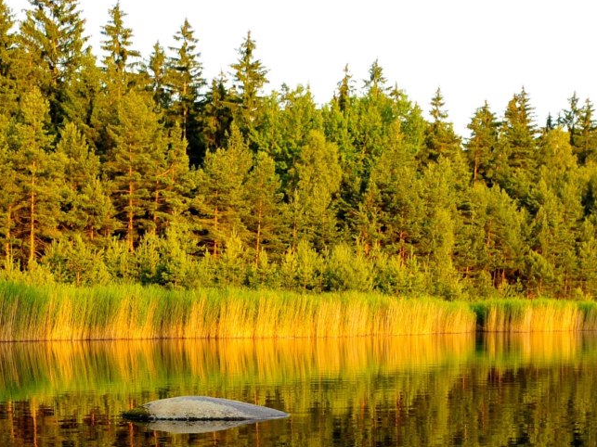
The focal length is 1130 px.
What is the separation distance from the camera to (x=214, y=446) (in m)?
13.0

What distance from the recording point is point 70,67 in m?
76.0

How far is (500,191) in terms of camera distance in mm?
73883

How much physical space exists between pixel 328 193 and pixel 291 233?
12.5 feet

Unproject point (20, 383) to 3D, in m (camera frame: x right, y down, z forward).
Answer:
(-4.79, 2.76, 19.44)

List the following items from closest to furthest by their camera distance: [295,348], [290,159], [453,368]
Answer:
[453,368] < [295,348] < [290,159]

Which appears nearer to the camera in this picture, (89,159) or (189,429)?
(189,429)

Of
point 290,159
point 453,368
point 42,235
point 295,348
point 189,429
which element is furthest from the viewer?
point 290,159

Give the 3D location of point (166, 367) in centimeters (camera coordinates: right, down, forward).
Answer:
(-274, 299, 2340)

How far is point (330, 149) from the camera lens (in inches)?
2836

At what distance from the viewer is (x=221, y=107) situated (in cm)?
7842

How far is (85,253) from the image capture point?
46.2 meters

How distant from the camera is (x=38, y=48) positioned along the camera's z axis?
7495 cm

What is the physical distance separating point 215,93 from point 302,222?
19.7 m

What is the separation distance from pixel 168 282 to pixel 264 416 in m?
30.3

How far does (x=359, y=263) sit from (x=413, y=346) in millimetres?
16088

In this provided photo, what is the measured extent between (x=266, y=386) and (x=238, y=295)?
1586 centimetres

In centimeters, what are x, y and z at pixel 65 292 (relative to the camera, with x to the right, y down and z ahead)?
(-664, 197, 3215)

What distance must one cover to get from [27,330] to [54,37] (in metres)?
48.5

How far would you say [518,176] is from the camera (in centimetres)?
7993

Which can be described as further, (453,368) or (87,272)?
(87,272)

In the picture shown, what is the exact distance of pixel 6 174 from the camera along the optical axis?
52.1 m
